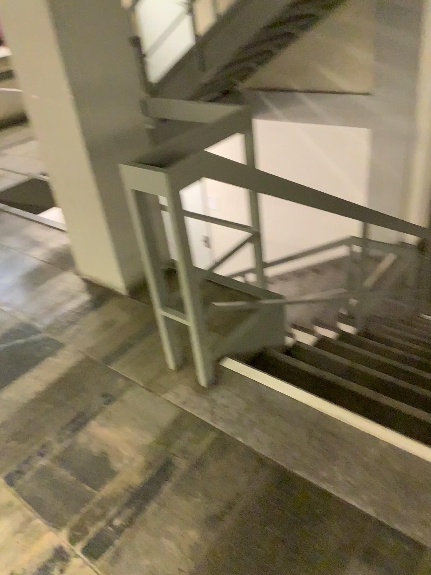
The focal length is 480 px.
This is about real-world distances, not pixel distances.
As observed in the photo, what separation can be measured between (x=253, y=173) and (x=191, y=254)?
0.62 metres

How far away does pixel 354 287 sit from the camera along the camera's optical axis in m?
3.05

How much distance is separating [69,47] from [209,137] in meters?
0.69

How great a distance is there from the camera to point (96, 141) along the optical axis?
7.04ft

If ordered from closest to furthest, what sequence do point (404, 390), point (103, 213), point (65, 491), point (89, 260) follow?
point (65, 491)
point (404, 390)
point (103, 213)
point (89, 260)

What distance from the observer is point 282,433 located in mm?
1674

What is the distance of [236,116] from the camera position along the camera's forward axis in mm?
1929

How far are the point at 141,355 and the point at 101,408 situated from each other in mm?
323

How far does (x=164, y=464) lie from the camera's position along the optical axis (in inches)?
63.8

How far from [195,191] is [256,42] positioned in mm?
2744

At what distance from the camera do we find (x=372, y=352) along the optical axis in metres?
2.77

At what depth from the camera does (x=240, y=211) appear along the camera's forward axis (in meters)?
2.38

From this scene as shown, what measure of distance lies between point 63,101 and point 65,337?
1067mm

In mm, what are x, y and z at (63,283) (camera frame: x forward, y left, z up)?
(2697, 857, -10)

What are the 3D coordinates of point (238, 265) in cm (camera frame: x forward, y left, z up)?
(250, -12, 9)

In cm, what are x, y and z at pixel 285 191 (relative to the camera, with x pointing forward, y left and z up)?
(201, -30, 38)

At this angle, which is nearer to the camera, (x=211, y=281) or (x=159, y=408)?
(x=159, y=408)

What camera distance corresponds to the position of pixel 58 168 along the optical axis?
232 cm

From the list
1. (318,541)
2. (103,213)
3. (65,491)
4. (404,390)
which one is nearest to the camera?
(318,541)

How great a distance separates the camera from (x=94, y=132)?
2.12m

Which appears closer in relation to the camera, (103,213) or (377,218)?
(103,213)

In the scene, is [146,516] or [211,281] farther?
[211,281]

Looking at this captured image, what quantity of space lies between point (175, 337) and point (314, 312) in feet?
3.27
